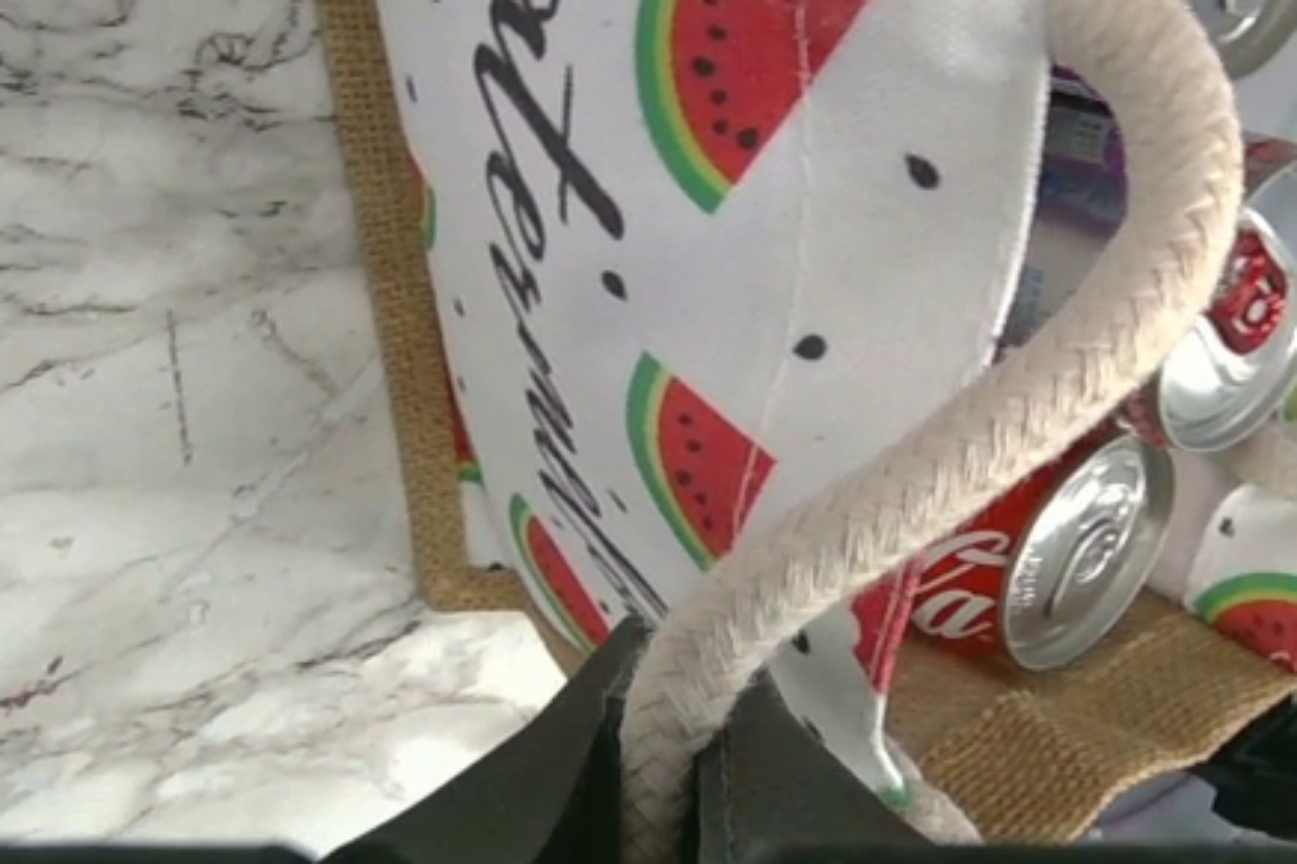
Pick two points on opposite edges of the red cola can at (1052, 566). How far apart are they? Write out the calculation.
Physical span ≈ 6.0 cm
Edges: (950, 642), (1174, 476)
Span in pixels = √((1174 − 950)² + (642 − 476)²) = 279 px
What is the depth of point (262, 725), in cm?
27.1
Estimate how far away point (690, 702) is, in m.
0.10
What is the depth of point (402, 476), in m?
0.26
